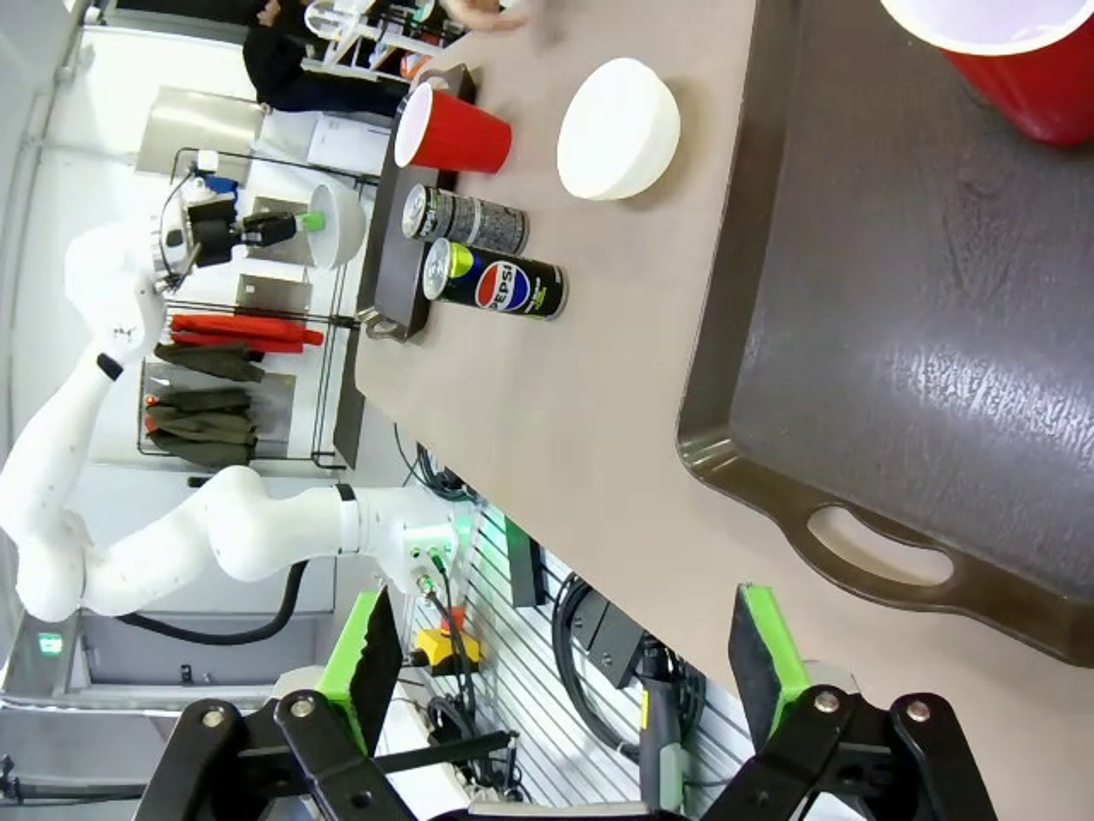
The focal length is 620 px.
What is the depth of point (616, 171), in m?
0.400
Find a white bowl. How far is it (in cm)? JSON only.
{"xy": [621, 127], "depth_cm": 40.0}
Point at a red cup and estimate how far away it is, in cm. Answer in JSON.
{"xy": [450, 135], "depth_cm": 59.6}
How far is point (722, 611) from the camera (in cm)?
36.4
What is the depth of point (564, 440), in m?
0.519
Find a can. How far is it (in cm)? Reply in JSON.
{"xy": [491, 281], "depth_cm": 49.0}
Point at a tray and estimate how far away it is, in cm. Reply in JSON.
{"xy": [894, 360], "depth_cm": 27.6}
